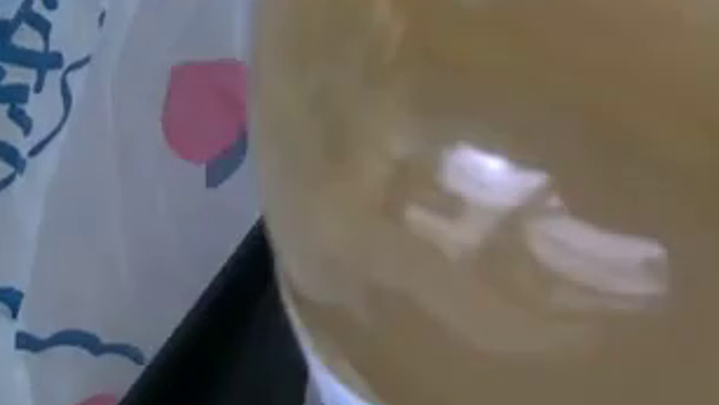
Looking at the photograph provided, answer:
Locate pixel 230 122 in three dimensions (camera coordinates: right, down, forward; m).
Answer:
(-0.029, -0.018, 0.186)

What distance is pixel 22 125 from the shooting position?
154 mm

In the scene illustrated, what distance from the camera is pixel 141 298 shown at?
0.170 metres

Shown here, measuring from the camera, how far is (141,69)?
180 mm

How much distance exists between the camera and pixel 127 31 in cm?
17.9

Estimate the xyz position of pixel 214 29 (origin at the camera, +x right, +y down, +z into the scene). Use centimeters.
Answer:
(-3.2, -4.0, 18.7)

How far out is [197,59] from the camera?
0.607ft

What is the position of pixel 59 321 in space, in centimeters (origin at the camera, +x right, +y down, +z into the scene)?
(-5.8, 2.4, 16.3)

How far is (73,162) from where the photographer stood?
0.551 feet

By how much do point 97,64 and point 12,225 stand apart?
0.038 m

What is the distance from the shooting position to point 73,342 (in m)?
0.163

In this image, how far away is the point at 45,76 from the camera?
158 millimetres

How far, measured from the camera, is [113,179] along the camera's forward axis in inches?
6.86
